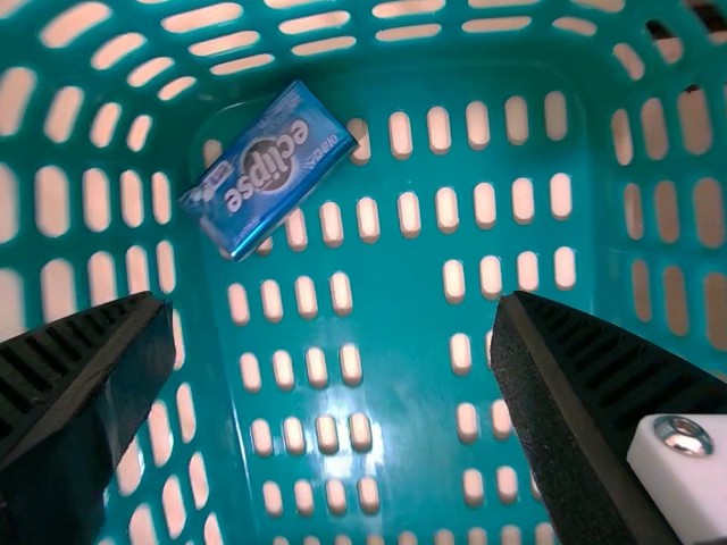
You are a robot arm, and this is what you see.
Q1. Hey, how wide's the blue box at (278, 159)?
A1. approximately 1.5 in

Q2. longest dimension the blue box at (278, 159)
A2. approximately 3.0 in

